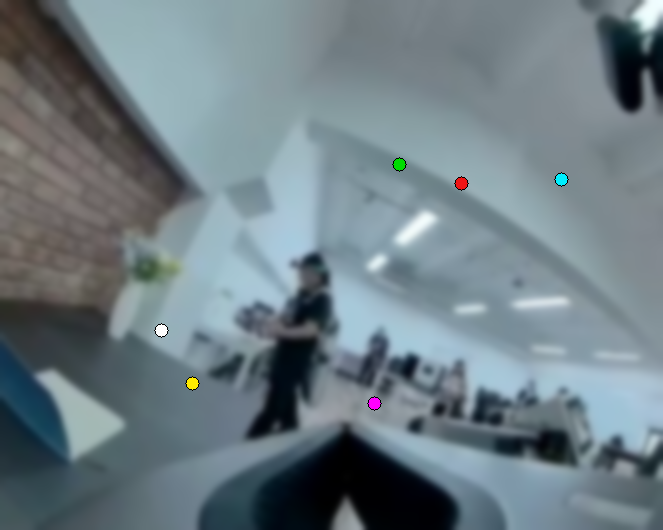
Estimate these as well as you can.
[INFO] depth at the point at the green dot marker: 1.46 meters
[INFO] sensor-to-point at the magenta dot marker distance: 4.27 meters
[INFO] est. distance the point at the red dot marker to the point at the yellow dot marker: 1.65 meters
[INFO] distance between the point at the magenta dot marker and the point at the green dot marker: 4.31 meters
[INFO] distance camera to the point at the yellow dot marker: 0.67 meters
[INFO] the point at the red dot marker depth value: 1.40 meters
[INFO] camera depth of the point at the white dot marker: 1.05 meters
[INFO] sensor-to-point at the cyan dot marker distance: 1.53 meters
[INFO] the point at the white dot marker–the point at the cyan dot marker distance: 2.82 meters
